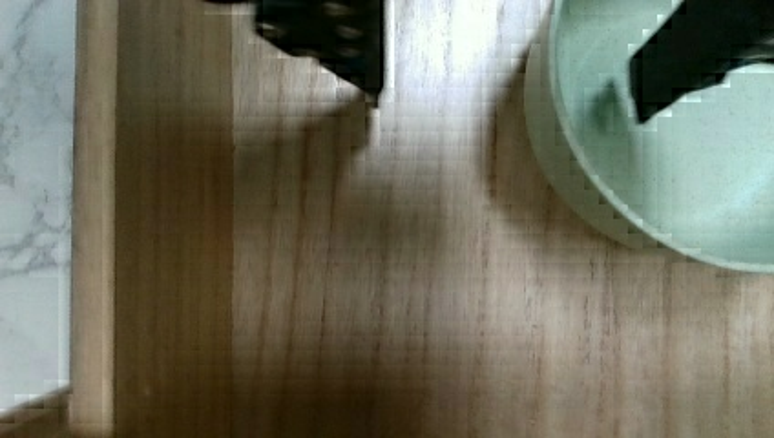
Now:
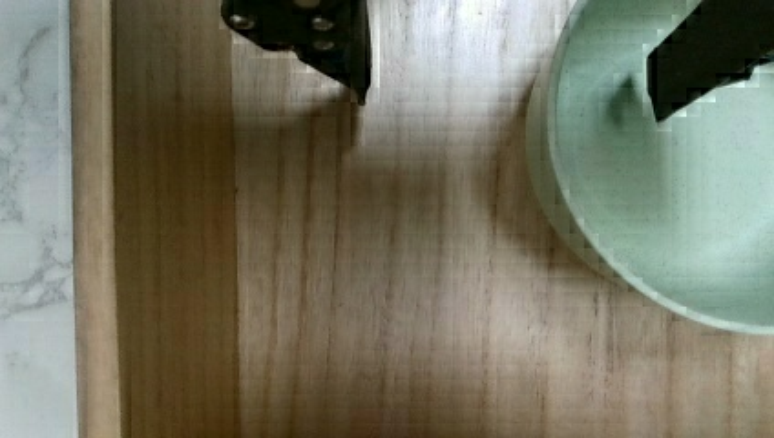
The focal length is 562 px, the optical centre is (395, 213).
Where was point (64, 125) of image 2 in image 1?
[61, 89]
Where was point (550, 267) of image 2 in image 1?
[546, 229]
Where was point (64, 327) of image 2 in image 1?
[52, 293]
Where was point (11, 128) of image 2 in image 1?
[7, 93]
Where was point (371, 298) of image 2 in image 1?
[367, 258]
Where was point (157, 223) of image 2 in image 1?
[158, 147]
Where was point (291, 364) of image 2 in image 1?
[285, 324]
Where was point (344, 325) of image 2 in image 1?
[339, 285]
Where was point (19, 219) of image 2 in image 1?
[10, 184]
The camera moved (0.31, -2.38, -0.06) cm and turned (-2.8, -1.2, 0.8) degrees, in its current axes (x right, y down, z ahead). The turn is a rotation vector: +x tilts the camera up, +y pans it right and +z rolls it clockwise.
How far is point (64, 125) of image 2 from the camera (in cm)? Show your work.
In image 1: (61, 89)
Lens distortion: small
Corrected for the turn = (61, 89) rotated by (2.8, 1.2, -0.8) degrees = (71, 66)
Parallax in y = 66 - 125 = -59 px
Pixels from centre = 66 - 213 = -147 px
Depth = (focal length * move down - pixels from centre * move ahead) / parallax = (562 * (-2.38) - (-147) * (-0.06)) / (-59) = (-1337.56 - 8.82) / (-59) = -1346.38 / (-59) = 22.8 cm
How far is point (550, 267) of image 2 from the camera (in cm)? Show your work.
In image 1: (546, 229)
Lens distortion: small
Corrected for the turn = (546, 229) rotated by (2.8, 1.2, -0.8) degrees = (559, 199)
Parallax in y = 199 - 267 = -68 px
Pixels from centre = 199 - 213 = -14 px
Depth = (focal length * move down - pixels from centre * move ahead) / parallax = (562 * (-2.38) - (-14) * (-0.06)) / (-68) = (-1337.56 - 0.84) / (-68) = -1338.4 / (-68) = 19.7 cm
